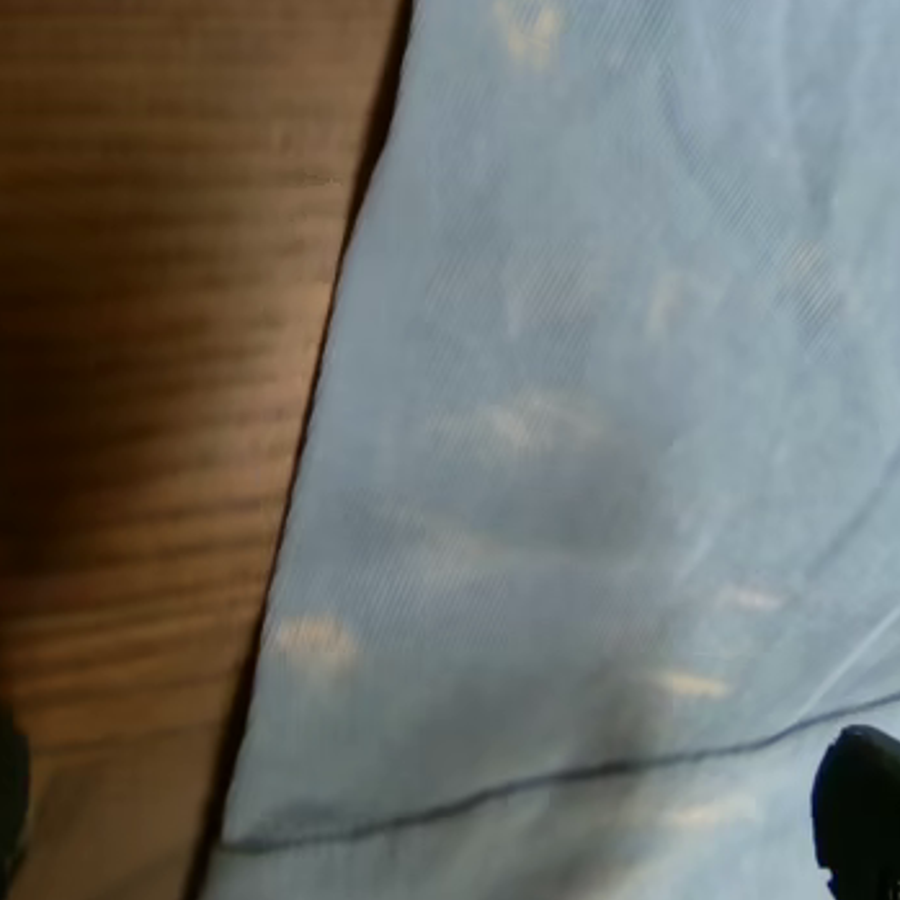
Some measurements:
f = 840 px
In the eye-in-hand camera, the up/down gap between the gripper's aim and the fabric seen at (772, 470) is 1.4 cm up.
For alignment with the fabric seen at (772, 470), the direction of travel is right.
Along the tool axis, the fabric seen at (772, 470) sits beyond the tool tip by 4.5 cm.
